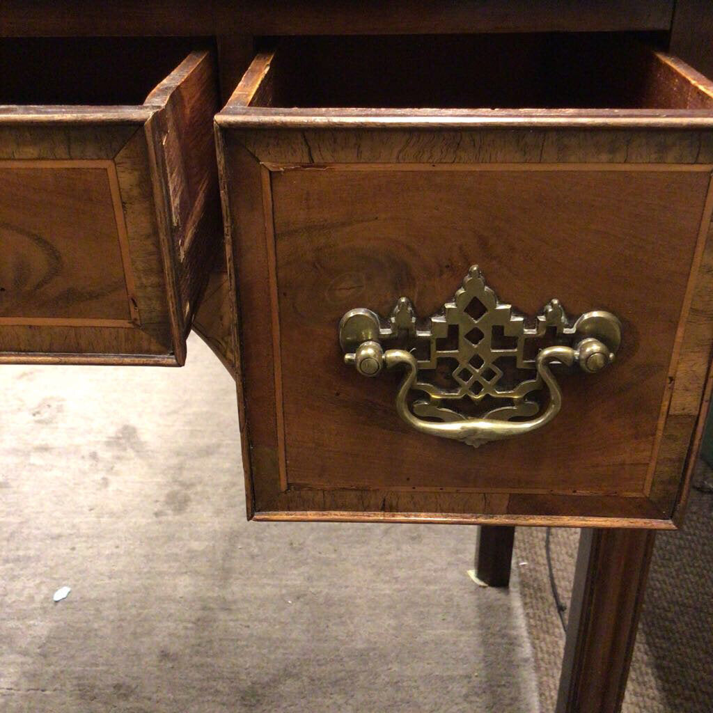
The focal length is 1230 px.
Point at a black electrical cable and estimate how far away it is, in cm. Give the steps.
Position in the image: (553, 583)
Edges: (546, 528), (565, 631)
Size in pixels = sqrt((565 - 546)^2 + (631 - 528)^2) = 105 px
Real size ≈ 13.8 cm
Distance from the camera = focal length * real size / size in pixels = 1230 * 13.8 / 105 = 161.7 cm
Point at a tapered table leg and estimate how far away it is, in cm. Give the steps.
Position in the image: (495, 555)
Edges: (492, 586), (497, 525)
Size in pixels = sqrt((497 - 492)^2 + (586 - 525)^2) = 61 px
Real size ≈ 8.1 cm
Distance from the camera = focal length * real size / size in pixels = 1230 * 8.1 / 61 = 163.3 cm
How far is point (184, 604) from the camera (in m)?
1.634
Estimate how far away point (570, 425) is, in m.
0.962
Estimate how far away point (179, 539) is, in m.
1.759
